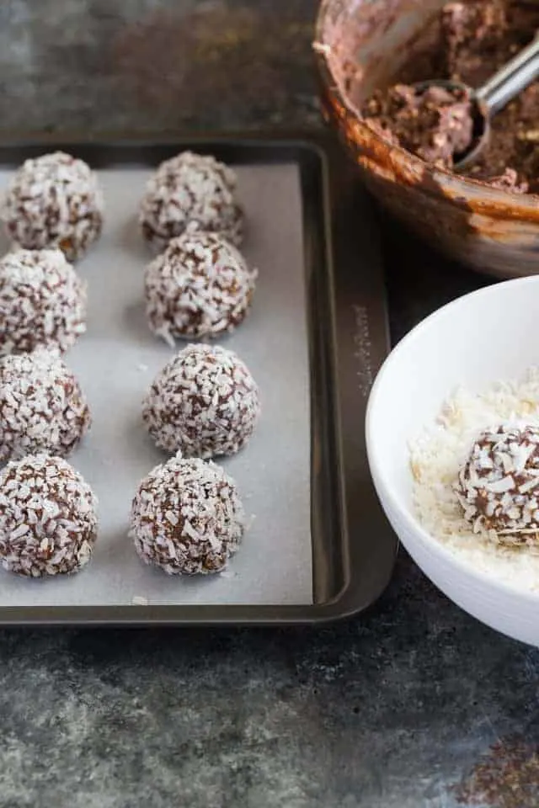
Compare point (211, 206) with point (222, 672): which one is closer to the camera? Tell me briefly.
point (222, 672)
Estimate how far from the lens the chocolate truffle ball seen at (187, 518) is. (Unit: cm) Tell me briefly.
Estimated at 56.4 centimetres.
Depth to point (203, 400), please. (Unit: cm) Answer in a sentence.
I'd say 59.7 centimetres.
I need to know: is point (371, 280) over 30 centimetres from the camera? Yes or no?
yes
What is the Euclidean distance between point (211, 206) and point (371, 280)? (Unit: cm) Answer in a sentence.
I get 6.6 centimetres.
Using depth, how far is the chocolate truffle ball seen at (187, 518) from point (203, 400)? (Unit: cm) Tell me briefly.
roughly 5.0 centimetres
